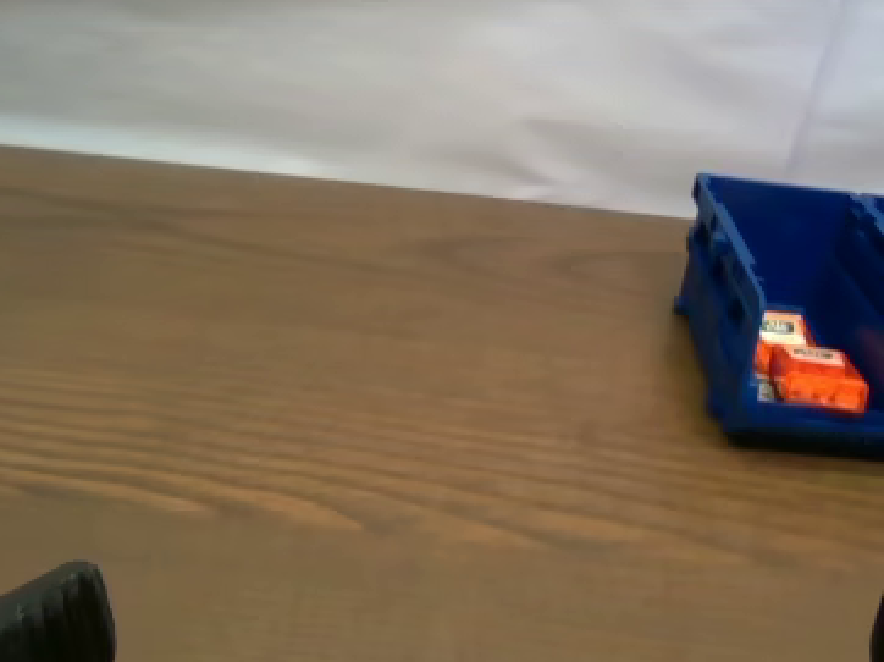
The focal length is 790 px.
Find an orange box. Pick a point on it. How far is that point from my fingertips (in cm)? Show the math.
Where the fingertips would meet: pixel (478, 620), depth ≈ 9.6 cm
Orange box: pixel (816, 377), depth ≈ 37.2 cm
Forward = object depth − fingertip depth = 37.2 − 9.6 = 27.6 cm
Right of the fingertips ≈ 16.0 cm
Down from the fingertips ≈ -1.2 cm
Straight-line distance = √(forward² + right² + down²) = √(27.6² + 16.0² + (-1.2)²) = 31.9 cm
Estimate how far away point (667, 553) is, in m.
0.325
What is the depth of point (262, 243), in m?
0.518
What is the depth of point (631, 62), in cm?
55.9
